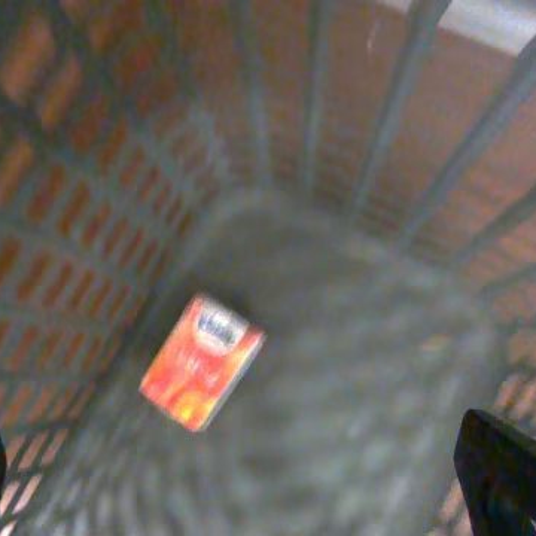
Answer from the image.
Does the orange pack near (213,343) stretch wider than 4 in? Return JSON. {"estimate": false}
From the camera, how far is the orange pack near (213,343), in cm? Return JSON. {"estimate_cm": 31.9}
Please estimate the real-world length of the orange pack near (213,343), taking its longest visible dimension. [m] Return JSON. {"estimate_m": 0.079}
